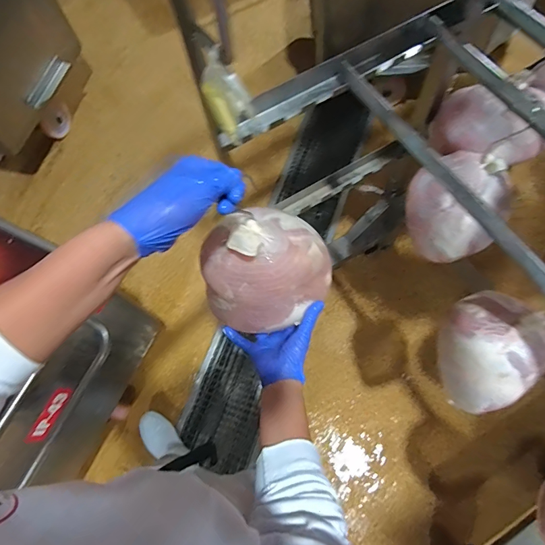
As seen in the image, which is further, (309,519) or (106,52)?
(106,52)

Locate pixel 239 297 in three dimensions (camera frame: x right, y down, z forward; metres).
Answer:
(-0.046, 0.035, 0.519)

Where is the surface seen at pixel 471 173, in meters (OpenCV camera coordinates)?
(0.352, -0.177, 0.673)

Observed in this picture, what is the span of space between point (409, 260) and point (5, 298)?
4.208ft

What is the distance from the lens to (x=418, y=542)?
3.606 ft

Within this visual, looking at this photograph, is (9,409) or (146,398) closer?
(9,409)

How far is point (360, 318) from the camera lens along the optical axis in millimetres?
1348

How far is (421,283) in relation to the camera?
1.346 metres

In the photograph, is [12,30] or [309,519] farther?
[12,30]

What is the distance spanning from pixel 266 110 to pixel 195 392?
101.6 cm

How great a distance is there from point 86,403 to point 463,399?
87.4 centimetres

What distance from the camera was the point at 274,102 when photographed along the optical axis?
2.016 feet

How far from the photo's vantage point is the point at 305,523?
1.131 feet

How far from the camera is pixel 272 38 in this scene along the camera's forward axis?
72.92 inches

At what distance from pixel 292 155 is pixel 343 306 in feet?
2.265

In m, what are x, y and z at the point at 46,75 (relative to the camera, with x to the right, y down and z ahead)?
(-0.851, -0.744, 1.429)

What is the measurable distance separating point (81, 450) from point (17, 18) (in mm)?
1405

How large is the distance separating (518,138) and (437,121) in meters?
0.161

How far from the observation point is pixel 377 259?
55.51 inches

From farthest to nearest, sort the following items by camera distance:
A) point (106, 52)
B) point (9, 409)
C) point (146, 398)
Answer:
point (106, 52) → point (146, 398) → point (9, 409)

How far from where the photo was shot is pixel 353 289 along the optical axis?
1394 mm

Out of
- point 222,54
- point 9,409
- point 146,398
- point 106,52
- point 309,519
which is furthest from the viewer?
point 106,52

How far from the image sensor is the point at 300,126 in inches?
65.21
